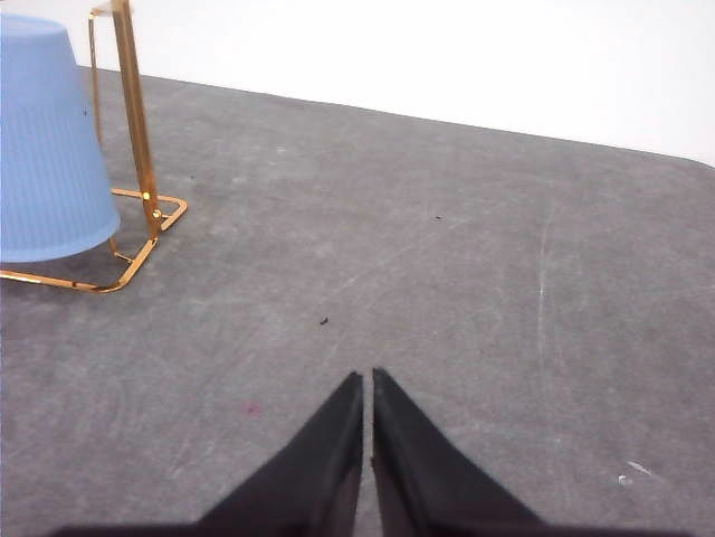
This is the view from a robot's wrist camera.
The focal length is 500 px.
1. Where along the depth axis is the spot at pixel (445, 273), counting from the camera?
37.6 centimetres.
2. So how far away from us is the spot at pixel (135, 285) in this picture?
32.2 centimetres.
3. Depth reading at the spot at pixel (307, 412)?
25.6 centimetres.
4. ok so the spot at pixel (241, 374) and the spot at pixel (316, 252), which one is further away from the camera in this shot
The spot at pixel (316, 252).
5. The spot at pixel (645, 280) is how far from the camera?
39.8 centimetres.
